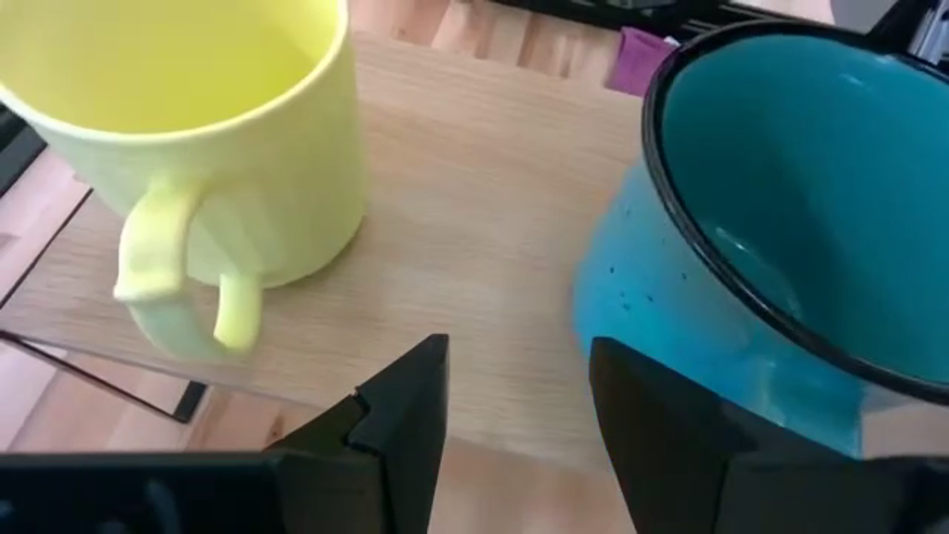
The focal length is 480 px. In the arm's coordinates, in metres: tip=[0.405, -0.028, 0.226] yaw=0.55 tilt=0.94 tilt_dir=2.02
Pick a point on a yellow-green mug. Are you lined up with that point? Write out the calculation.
Yellow-green mug: pixel (186, 95)
Spot straight below the gripper: (478, 440)
Offset right in the picture ≈ -0.114 m
Offset up in the picture ≈ 0.101 m
Picture right, in the arm's axes = (cos(yaw), sin(yaw)) = (cos(0.55), sin(0.55)) = (0.853, 0.523)
Picture up, in the arm's axes = (-sin(yaw), cos(yaw)) = (-0.523, 0.853)
Move = offset right · picture right + offset up · picture up = -0.114 · (0.853, 0.523) + 0.101 · (-0.523, 0.853) = (-0.150, 0.027) m
New position = tip + move = (0.405, -0.028) + (-0.150, 0.027) = (0.255, -0.001) m
Length of the move = √((-0.150)² + 0.027²) = 0.152 m
Lined up (within 0.02 m)? 0.152 ≥ 0.02, so no
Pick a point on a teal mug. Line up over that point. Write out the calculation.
Teal mug: pixel (776, 163)
Spot straight below the gripper: (478, 440)
Offset right in the picture ≈ 0.095 m
Offset up in the picture ≈ 0.079 m
Picture right, in the arm's axes = (cos(yaw), sin(yaw)) = (cos(0.55), sin(0.55)) = (0.853, 0.523)
Picture up, in the arm's axes = (-sin(yaw), cos(yaw)) = (-0.523, 0.853)
Move = offset right · picture right + offset up · picture up = 0.095 · (0.853, 0.523) + 0.079 · (-0.523, 0.853) = (0.040, 0.117) m
New position = tip + move = (0.405, -0.028) + (0.040, 0.117) = (0.445, 0.089) m
Length of the move = √(0.040² + 0.117²) = 0.124 m
Already lined up (within 0.02 m)? 0.124 ≥ 0.02, so no
